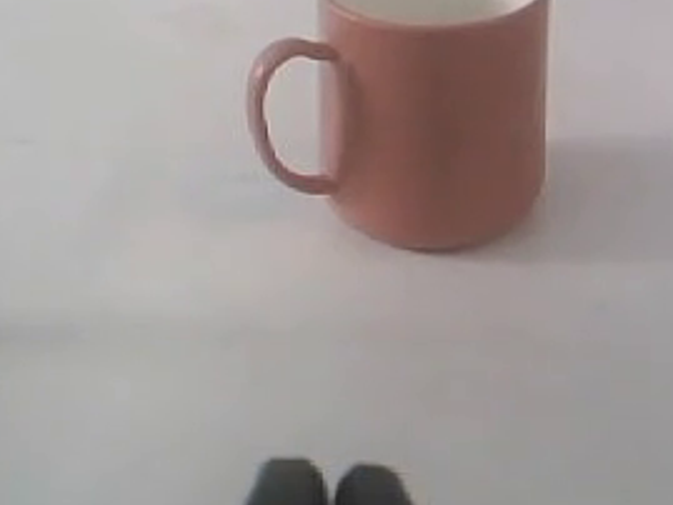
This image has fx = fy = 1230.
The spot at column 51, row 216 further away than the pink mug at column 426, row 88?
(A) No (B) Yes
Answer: (B) Yes
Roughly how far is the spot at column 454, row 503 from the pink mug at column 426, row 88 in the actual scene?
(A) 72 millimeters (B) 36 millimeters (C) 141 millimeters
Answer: (C) 141 millimeters
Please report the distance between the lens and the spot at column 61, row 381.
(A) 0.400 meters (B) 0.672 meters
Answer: (A) 0.400 meters
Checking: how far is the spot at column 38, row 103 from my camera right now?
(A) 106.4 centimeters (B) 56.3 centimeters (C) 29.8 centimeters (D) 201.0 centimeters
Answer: (B) 56.3 centimeters
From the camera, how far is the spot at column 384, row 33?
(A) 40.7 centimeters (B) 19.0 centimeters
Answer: (A) 40.7 centimeters
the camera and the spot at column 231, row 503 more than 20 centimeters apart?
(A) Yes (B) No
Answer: (A) Yes
